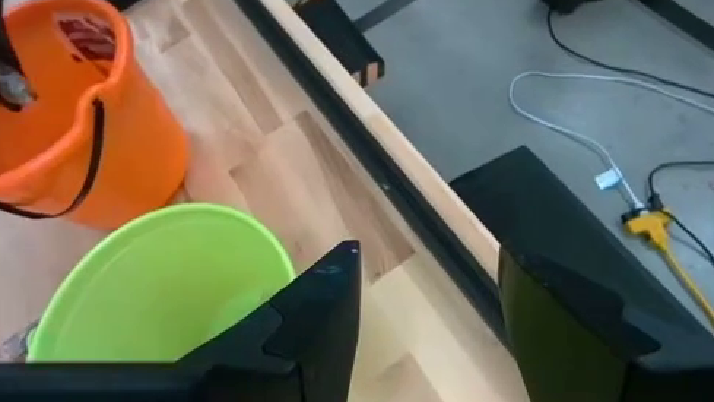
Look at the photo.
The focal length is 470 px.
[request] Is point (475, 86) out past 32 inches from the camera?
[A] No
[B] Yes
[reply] [B]
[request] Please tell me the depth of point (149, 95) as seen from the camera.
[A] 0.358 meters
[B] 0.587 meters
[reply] [A]
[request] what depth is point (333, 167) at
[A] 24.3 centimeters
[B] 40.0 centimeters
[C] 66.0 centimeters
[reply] [B]
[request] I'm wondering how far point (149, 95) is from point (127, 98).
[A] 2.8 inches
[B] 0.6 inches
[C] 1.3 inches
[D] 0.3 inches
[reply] [C]
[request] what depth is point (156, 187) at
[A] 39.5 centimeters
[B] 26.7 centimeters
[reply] [A]
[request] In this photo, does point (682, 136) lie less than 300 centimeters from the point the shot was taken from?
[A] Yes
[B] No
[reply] [A]
